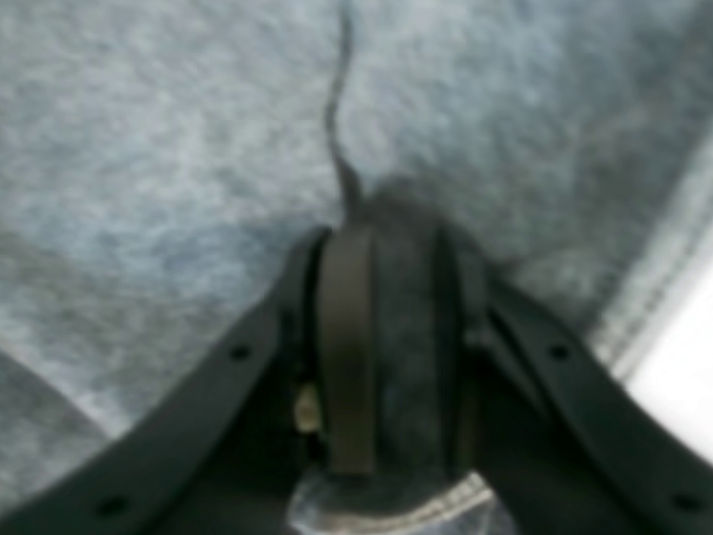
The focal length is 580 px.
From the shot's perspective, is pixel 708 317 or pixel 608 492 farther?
pixel 708 317

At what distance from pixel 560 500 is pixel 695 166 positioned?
58 mm

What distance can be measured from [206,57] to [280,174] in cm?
3.0

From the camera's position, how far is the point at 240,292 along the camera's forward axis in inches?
5.08

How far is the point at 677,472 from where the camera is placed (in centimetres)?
5.8

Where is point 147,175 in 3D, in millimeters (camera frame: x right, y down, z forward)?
(-46, -20, 133)

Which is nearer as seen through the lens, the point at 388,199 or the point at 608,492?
the point at 608,492

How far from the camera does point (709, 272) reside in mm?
96

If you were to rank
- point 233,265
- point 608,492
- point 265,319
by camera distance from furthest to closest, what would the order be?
1. point 233,265
2. point 265,319
3. point 608,492

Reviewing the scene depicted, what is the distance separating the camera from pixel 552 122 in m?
0.102

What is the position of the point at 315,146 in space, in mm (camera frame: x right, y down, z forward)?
(-8, -24, 120)

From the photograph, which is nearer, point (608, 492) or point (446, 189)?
point (608, 492)

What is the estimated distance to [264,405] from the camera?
82 millimetres

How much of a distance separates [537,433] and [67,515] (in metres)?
0.055

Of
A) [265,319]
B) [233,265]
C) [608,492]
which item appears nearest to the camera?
[608,492]

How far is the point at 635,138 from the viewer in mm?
95

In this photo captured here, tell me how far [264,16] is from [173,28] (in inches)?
0.85

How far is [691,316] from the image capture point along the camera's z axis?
0.099 metres

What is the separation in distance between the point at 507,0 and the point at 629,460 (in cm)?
8.2

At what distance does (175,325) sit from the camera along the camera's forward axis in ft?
0.436

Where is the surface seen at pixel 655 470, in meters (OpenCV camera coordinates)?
(0.032, 0.022, 0.058)

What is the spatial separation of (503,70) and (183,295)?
0.271ft

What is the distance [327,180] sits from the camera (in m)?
0.120
